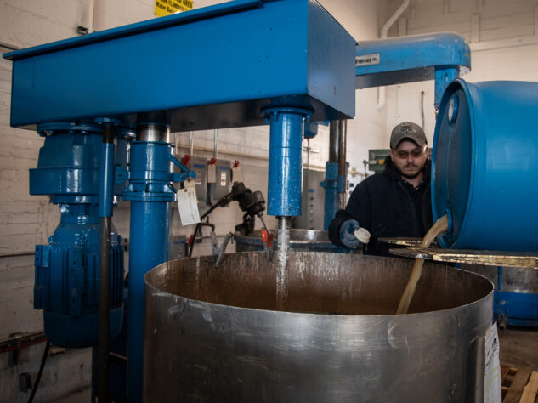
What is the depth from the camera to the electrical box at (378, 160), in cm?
494.1
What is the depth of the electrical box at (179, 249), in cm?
259.8
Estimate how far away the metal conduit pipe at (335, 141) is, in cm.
326.0
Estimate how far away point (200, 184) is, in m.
2.76
